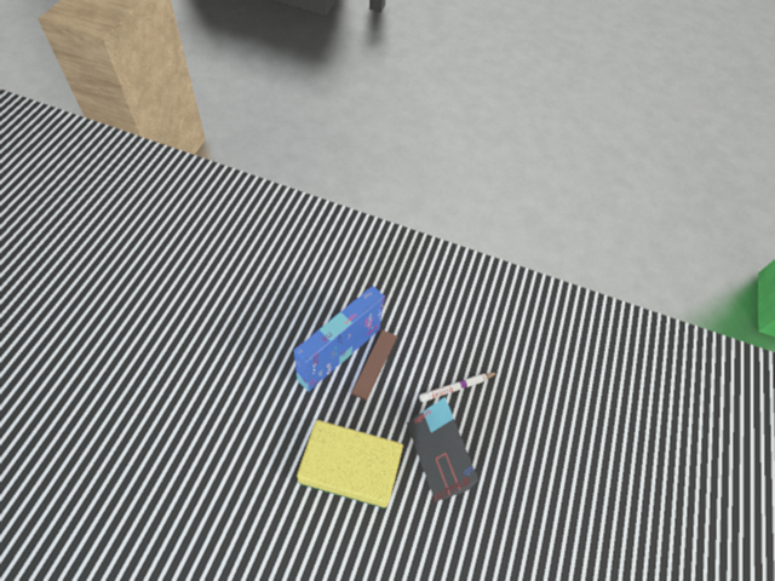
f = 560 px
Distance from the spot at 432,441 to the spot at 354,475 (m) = 0.09
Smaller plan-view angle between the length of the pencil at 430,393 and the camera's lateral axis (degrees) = 21
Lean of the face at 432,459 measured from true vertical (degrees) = 35
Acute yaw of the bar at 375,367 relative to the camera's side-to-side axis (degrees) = 67
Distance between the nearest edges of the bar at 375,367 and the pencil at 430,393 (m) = 0.05
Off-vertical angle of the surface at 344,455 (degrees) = 90
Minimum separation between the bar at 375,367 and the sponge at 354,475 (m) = 0.05
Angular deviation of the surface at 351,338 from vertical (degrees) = 0
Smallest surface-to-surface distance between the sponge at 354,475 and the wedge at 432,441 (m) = 0.02
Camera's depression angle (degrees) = 58
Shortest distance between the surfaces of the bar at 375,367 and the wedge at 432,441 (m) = 0.05
